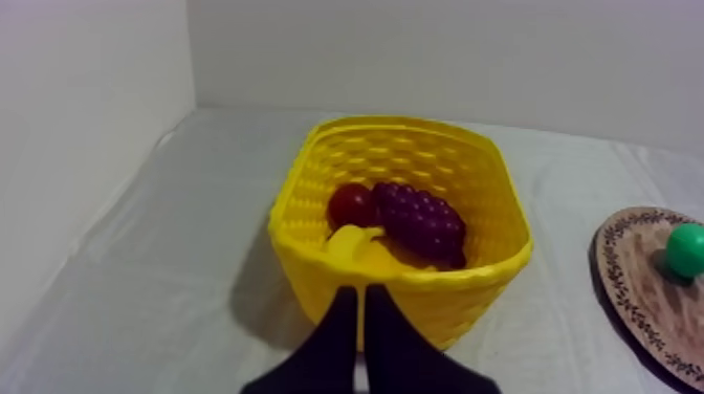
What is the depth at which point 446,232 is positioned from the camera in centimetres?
36.4

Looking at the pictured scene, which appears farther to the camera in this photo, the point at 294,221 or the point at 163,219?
the point at 163,219

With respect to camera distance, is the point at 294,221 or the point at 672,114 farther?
the point at 672,114

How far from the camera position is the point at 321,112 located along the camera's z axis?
0.673 metres

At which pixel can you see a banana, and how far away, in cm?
[356, 245], 38.2 cm

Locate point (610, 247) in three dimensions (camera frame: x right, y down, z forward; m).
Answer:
(0.293, 0.053, 0.389)

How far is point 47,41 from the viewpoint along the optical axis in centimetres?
30.8

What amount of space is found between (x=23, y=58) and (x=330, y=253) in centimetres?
36.6

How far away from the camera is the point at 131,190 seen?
1.640ft

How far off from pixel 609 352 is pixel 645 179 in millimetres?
376

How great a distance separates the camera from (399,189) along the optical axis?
1.326 ft

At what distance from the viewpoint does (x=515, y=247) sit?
275 mm

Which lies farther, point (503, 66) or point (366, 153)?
point (503, 66)

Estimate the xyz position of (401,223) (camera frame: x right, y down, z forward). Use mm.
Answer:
(47, 21, 376)

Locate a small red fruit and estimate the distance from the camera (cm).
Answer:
(352, 201), 40.4 cm

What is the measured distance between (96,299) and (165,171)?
0.241 m

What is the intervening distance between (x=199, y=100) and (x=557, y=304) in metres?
0.656

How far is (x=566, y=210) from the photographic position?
1.507 ft

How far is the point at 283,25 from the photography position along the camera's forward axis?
60.7cm
